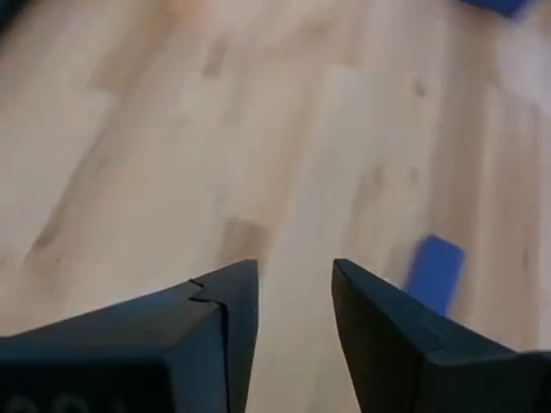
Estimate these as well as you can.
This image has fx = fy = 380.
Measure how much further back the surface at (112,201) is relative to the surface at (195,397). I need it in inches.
Around 7.4 inches
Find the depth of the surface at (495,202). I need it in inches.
Around 10.7 inches
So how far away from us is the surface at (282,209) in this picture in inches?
Around 9.6 inches
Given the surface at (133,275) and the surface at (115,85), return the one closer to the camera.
The surface at (133,275)
